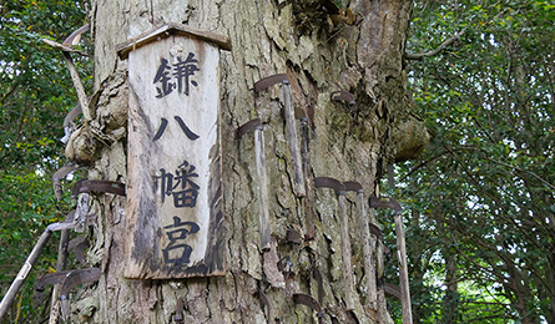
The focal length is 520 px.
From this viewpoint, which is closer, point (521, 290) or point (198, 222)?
point (198, 222)

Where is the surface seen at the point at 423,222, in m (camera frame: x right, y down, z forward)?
(1.52, 0.63, 5.43)

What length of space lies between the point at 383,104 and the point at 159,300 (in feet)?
4.67

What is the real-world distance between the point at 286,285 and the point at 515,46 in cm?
475

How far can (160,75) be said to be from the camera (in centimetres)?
156

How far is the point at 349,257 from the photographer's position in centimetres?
178

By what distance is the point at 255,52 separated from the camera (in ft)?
5.79

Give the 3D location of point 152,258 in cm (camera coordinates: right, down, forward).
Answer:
(-34, 26, 139)

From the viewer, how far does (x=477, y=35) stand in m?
4.62

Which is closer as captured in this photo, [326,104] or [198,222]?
[198,222]

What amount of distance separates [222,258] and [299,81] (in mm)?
807

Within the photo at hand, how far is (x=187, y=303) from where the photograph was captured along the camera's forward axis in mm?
1385

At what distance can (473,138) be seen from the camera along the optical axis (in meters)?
4.70

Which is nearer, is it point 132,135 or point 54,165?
point 132,135

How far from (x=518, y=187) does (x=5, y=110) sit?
17.0 feet

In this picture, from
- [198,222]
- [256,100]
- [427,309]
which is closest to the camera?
[198,222]

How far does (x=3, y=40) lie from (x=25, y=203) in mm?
1508

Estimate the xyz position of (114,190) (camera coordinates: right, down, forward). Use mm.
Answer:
(-498, 86, 1580)

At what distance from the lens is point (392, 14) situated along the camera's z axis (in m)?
2.52

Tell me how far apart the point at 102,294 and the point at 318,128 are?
986mm

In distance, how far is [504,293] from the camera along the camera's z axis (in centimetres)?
576

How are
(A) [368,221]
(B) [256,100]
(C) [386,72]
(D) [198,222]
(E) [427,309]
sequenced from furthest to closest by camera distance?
(E) [427,309] > (C) [386,72] > (A) [368,221] > (B) [256,100] > (D) [198,222]

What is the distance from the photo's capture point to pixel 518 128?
5.46 meters
